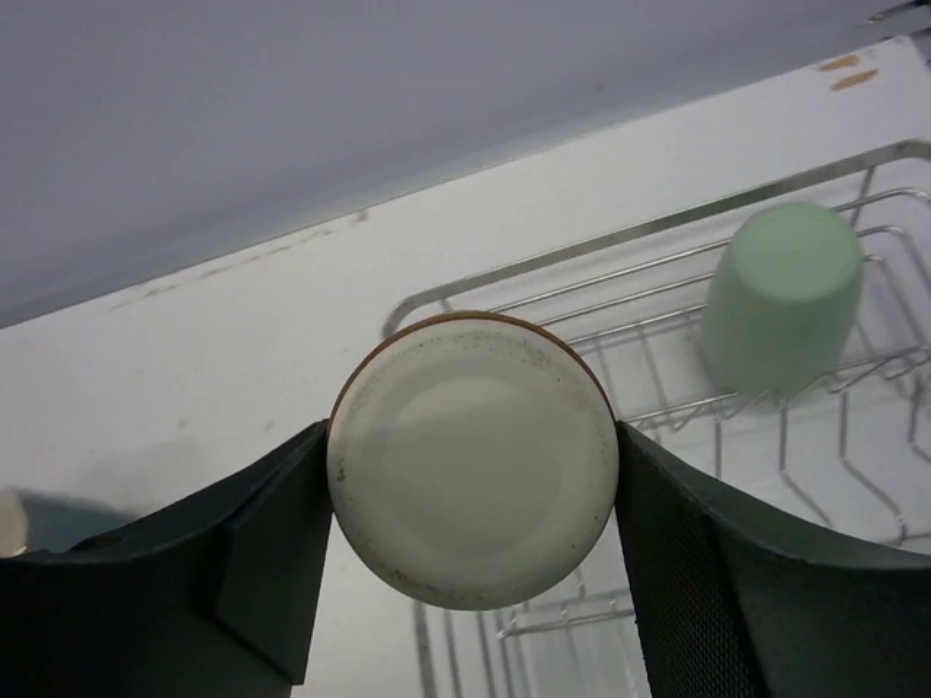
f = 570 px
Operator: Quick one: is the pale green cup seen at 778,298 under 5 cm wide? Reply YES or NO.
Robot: NO
